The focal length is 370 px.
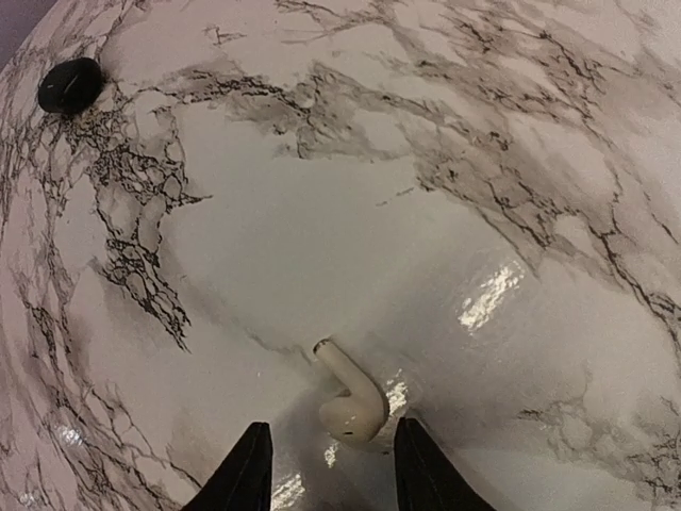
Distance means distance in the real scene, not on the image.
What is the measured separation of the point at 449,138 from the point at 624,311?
0.080 metres

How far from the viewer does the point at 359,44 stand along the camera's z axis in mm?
137

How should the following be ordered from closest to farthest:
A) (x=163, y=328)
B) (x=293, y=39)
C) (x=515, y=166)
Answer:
(x=515, y=166) < (x=163, y=328) < (x=293, y=39)

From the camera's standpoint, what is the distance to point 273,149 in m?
0.134

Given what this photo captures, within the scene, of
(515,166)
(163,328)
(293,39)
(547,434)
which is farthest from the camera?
(293,39)

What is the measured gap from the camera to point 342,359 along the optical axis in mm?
105

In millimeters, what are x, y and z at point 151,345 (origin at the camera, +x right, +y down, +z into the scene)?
(-70, 36, 128)

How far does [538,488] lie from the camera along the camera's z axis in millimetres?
80

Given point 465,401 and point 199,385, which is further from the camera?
point 199,385

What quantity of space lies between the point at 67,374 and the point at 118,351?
0.043 meters

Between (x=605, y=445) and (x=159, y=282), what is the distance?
0.545ft

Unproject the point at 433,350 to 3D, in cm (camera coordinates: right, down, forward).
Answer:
(2.9, 2.8, 10.0)

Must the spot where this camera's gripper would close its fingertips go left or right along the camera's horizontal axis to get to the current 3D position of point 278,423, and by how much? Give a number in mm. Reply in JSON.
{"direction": "left", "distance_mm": 18}

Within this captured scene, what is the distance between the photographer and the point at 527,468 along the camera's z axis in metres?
0.083

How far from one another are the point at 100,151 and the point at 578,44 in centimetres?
23.8

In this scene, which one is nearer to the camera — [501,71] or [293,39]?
[501,71]

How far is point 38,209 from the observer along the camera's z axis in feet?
0.590

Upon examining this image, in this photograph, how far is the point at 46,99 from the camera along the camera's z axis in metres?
0.180

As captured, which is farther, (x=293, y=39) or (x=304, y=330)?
(x=293, y=39)

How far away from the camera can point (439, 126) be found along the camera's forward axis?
11.7 cm

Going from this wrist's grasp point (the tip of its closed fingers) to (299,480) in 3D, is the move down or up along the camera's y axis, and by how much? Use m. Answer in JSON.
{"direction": "down", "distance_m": 0.020}

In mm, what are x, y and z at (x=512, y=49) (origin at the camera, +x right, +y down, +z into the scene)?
(71, -80, 117)

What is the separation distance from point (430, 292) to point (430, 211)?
25mm

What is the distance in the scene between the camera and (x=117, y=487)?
0.383 ft

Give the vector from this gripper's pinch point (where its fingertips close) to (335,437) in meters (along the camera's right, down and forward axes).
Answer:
(0.000, 0.003, 0.007)

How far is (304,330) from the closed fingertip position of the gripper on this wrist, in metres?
0.035

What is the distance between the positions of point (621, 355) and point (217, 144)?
0.165 metres
